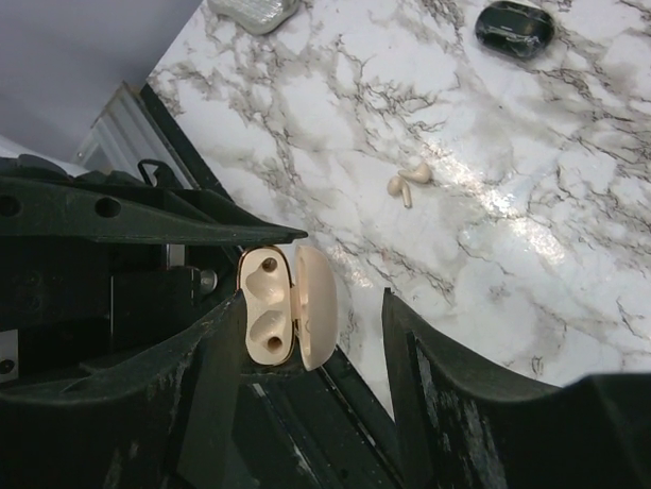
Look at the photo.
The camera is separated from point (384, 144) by 16 inches.
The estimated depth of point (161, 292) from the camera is 8 inches.
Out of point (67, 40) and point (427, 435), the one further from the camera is point (67, 40).
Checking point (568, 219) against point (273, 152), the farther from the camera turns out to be point (273, 152).
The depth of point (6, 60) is 22 inches.
